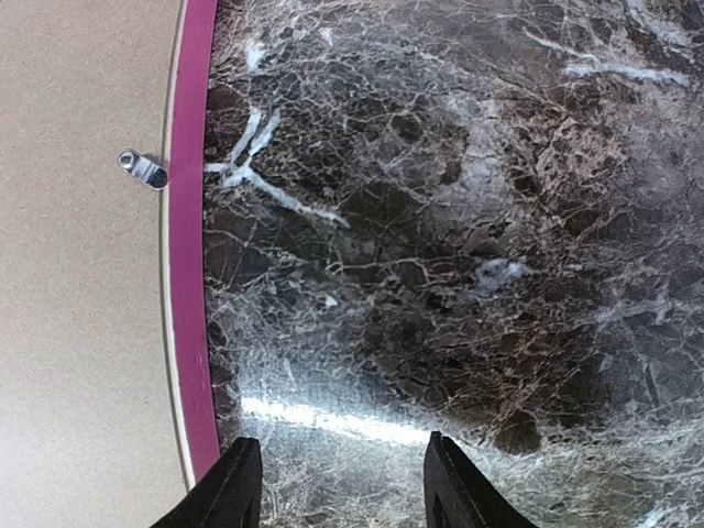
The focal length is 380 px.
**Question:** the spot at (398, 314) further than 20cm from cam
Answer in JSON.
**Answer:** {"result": false}

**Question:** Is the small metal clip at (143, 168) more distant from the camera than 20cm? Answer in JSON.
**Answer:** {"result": false}

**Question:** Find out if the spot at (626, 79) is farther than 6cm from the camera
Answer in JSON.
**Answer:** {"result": true}

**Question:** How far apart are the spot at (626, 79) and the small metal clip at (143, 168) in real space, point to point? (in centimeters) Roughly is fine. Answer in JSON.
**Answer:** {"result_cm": 17}

